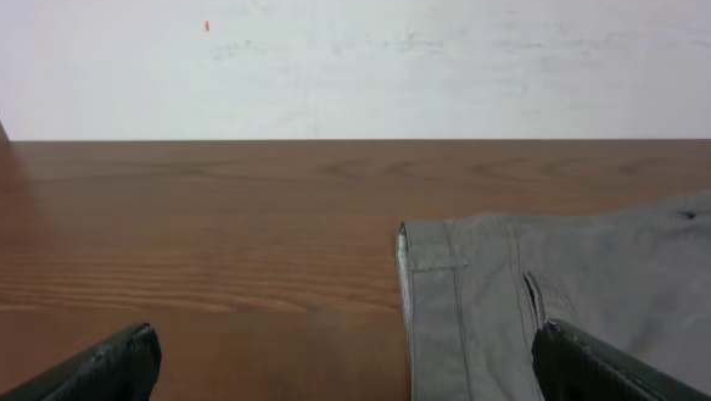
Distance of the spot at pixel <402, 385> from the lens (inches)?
10.3 inches
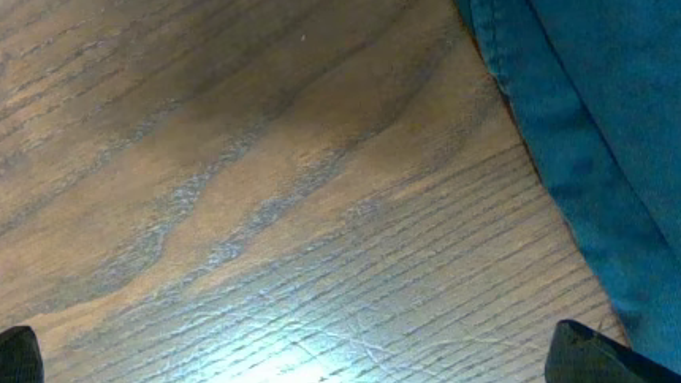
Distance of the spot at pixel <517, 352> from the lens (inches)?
6.8 inches
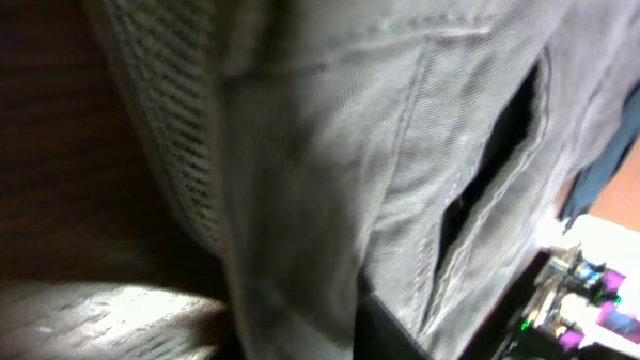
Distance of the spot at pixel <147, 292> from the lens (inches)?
2.6 inches
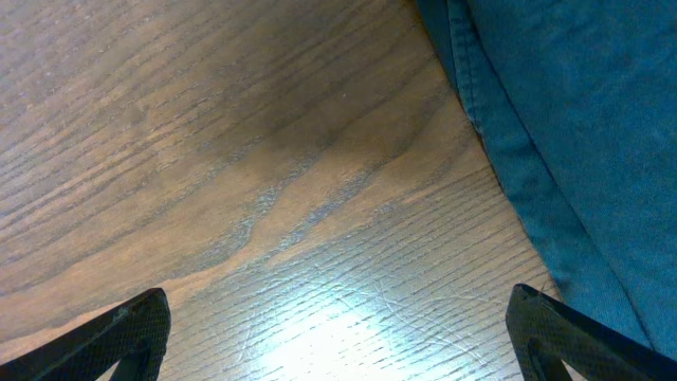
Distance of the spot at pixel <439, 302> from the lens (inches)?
6.6 inches
